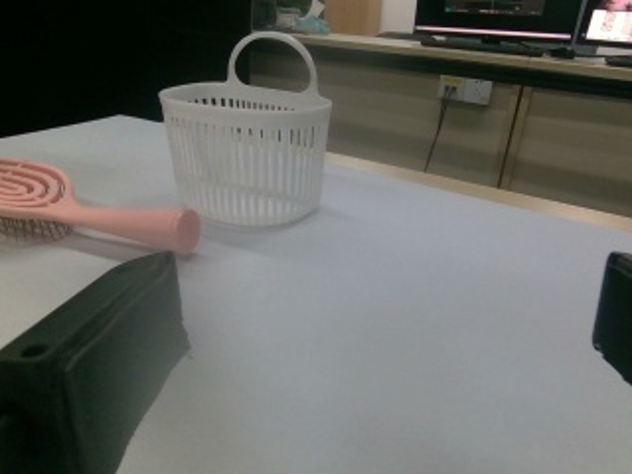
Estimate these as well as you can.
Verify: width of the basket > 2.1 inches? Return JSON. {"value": true}
